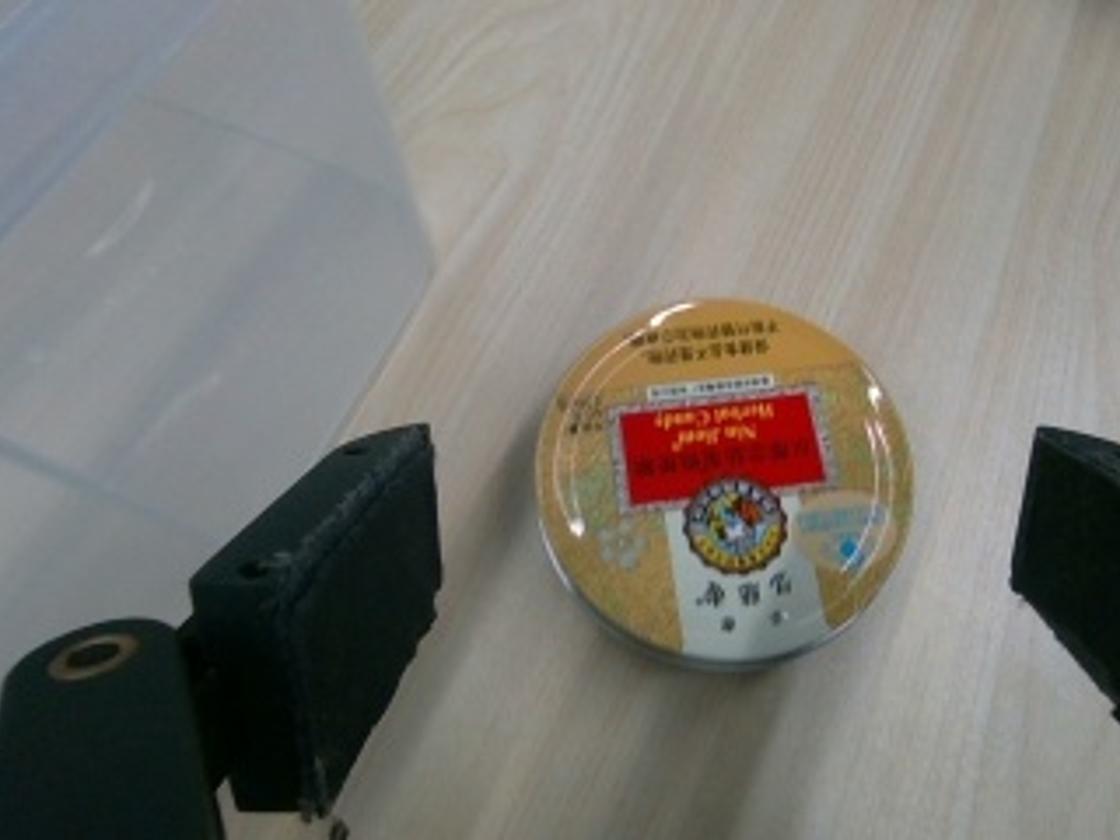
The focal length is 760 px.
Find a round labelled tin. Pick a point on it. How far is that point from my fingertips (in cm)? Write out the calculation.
Where the fingertips would meet: pixel (726, 470), depth ~ 11.4 cm
Round labelled tin: pixel (726, 463), depth ~ 14.0 cm
Forward = object depth - fingertip depth = 14.0 - 11.4 = 2.6 cm
Right of the fingertips ~ 0.2 cm
Down from the fingertips ~ 0.0 cm
Straight-line distance = sqrt(forward**2 + right**2 + down**2) = sqrt(2.6**2 + 0.2**2 + 0.0**2) = 2.6 cm
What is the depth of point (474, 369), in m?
0.17
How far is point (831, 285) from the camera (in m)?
0.18
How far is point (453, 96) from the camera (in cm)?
20.2
